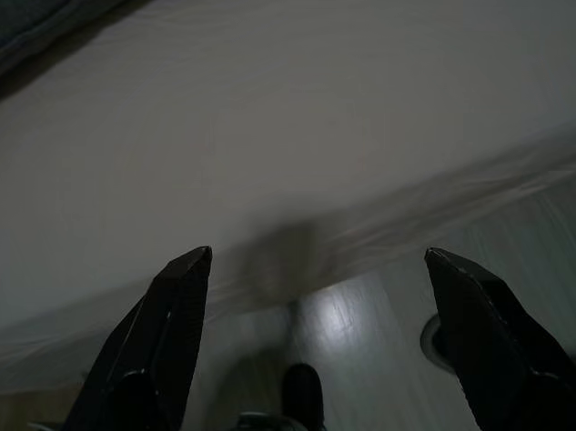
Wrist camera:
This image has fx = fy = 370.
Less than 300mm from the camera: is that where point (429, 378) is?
No
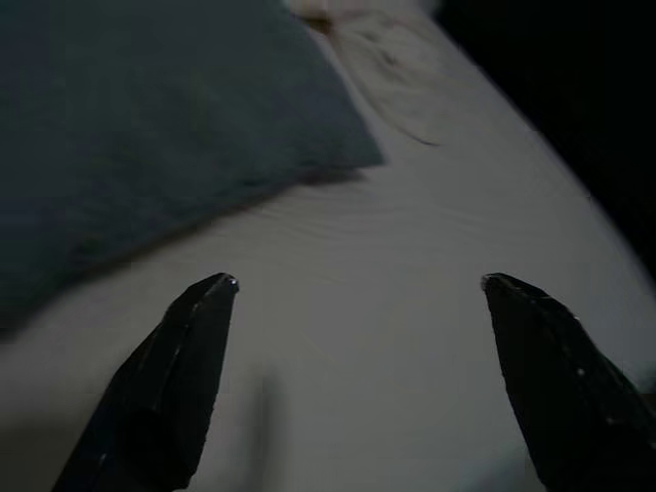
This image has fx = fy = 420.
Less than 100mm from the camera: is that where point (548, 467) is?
Yes
